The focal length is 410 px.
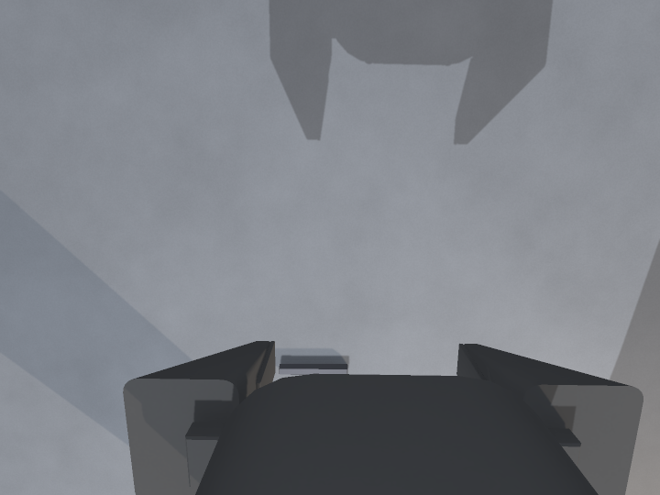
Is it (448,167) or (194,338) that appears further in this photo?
(194,338)

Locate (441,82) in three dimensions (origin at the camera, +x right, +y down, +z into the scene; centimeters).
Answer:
(5.4, -8.0, 19.9)

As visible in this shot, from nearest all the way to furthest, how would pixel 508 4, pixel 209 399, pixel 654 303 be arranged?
pixel 209 399
pixel 508 4
pixel 654 303

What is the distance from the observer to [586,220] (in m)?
0.21

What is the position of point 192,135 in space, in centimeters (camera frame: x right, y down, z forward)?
(-7.1, -5.8, 21.0)

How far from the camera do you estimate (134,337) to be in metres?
0.23

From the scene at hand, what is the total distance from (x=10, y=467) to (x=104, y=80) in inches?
9.55

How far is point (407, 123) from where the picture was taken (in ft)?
0.67

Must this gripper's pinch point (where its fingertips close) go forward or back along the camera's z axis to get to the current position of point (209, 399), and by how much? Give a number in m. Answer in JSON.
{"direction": "back", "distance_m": 0.046}

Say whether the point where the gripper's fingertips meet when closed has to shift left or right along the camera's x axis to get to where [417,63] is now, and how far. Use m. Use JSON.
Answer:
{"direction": "right", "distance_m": 0.030}

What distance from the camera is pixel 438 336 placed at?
225mm

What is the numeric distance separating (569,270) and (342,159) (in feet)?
0.43

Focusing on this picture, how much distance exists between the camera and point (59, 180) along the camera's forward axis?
0.716ft

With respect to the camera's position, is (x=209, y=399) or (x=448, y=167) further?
(x=448, y=167)

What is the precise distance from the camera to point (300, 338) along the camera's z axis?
23.0 centimetres

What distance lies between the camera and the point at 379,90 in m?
0.20

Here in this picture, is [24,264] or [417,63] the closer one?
[417,63]

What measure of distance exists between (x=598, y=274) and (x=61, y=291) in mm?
292

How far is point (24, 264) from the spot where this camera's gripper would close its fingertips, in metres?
0.20

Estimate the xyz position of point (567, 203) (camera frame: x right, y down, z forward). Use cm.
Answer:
(12.1, -2.2, 20.8)

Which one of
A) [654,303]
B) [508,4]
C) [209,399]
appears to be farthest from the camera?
[654,303]

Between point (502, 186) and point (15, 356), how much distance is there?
290 millimetres

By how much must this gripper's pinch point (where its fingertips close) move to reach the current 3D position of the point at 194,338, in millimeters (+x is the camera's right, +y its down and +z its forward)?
(-89, 14, 91)

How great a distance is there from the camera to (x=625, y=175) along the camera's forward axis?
20.4cm

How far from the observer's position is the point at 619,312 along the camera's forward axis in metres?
0.22

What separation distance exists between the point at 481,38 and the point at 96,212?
215mm

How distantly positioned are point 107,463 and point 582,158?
0.32m
